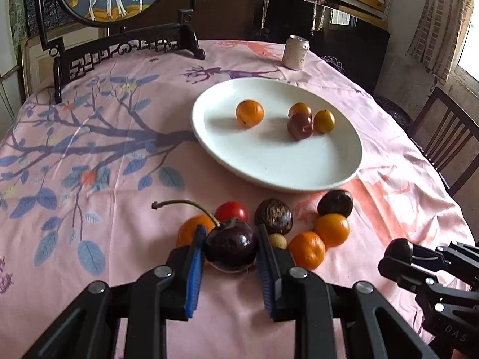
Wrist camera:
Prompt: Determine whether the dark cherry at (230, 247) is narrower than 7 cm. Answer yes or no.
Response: Yes

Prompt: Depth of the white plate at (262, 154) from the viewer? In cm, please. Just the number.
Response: 28.8

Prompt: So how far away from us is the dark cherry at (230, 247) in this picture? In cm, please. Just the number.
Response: 10.3

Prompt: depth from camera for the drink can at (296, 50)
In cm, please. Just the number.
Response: 49.5

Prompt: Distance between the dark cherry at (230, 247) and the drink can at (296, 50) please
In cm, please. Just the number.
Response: 55.9

